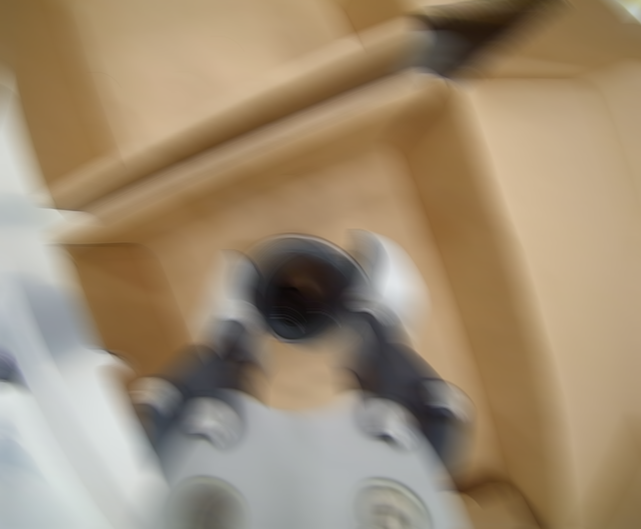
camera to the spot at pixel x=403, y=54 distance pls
About 11.6 cm.

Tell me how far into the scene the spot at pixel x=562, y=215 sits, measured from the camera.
About 11.4 cm.

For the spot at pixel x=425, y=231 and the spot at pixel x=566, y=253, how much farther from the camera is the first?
About 5.6 cm.

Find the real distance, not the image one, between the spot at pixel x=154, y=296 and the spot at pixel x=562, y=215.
About 26.3 cm.

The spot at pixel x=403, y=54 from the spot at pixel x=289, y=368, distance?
About 21.4 cm.

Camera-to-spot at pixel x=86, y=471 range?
About 20.3 cm.

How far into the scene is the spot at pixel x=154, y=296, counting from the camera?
About 18.0 cm.

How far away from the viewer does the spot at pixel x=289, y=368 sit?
About 18.7 cm.

